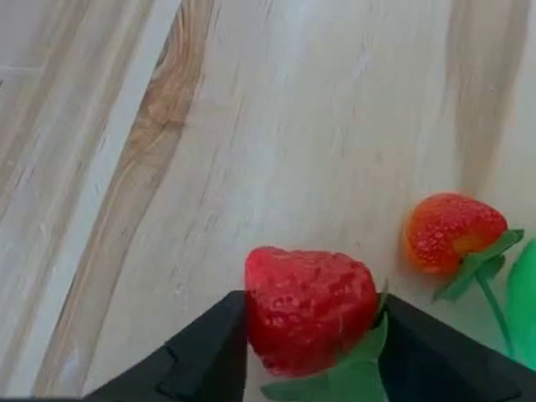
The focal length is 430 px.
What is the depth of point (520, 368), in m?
0.07
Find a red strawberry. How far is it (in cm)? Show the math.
Location: (310, 290)
Endpoints: (310, 251), (310, 373)
Size in the image = 373 - 251 = 122 px
Real size ~ 3.0 cm
Depth = focal length * real size / size in the image = 430 * 3.0 / 122 = 10.6 cm
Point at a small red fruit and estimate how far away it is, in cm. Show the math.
Location: (453, 225)
Endpoints: (409, 259), (483, 202)
Size in the image = sqrt((483 - 409)**2 + (259 - 202)**2) = 93 px
Real size ~ 2.6 cm
Depth = focal length * real size / size in the image = 430 * 2.6 / 93 = 12.0 cm
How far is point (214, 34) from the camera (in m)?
0.15
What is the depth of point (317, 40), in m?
0.15
